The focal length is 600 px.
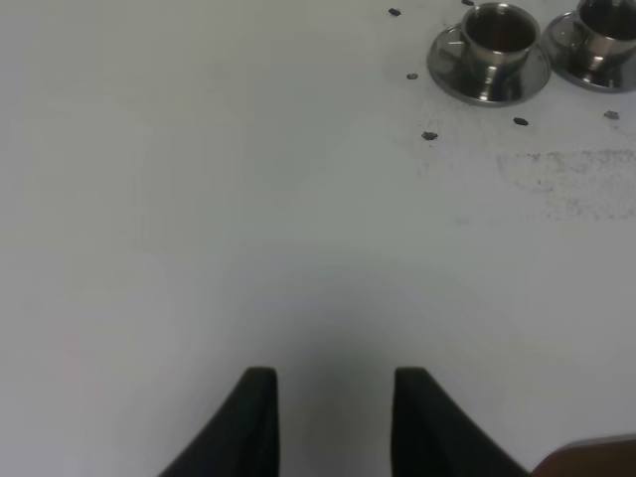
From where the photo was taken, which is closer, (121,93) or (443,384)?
(443,384)

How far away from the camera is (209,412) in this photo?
32.8cm

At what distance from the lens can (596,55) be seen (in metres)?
0.477

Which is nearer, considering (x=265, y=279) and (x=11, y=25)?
(x=265, y=279)

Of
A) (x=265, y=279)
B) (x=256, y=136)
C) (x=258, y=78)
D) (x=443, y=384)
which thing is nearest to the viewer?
(x=443, y=384)

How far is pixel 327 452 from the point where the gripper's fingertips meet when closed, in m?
0.211

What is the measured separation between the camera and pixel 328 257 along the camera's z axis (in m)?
0.387

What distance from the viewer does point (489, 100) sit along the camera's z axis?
46.5 cm

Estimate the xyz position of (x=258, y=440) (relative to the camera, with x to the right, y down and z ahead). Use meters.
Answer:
(-0.010, 0.032, 0.096)

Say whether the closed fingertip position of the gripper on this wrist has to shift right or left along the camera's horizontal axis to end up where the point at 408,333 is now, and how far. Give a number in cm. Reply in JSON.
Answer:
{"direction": "right", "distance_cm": 4.7}

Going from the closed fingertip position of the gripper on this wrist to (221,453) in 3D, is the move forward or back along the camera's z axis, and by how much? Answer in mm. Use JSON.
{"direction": "back", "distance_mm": 37}

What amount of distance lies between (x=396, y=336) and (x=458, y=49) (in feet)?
0.814

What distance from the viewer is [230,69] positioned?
48.5cm

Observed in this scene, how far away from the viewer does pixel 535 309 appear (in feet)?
1.215

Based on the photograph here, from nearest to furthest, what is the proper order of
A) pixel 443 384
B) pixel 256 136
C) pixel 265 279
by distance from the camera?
pixel 443 384 < pixel 265 279 < pixel 256 136

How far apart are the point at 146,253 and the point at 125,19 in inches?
9.61

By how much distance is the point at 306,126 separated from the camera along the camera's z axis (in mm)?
452

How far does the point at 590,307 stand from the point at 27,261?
347mm

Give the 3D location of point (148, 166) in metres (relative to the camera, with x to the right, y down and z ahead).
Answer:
(-0.123, -0.053, 0.424)

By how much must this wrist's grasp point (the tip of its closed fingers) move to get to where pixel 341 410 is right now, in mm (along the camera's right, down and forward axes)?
(6, 62, 207)

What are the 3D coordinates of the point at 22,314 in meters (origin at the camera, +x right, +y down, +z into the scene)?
(-0.175, 0.042, 0.355)

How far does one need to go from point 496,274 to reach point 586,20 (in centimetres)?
24.2

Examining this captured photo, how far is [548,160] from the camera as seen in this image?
44.0 centimetres

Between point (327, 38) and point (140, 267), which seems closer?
point (140, 267)

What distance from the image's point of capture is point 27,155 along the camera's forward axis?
0.424 meters

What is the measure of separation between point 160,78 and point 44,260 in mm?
178

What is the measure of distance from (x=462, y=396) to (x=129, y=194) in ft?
0.820
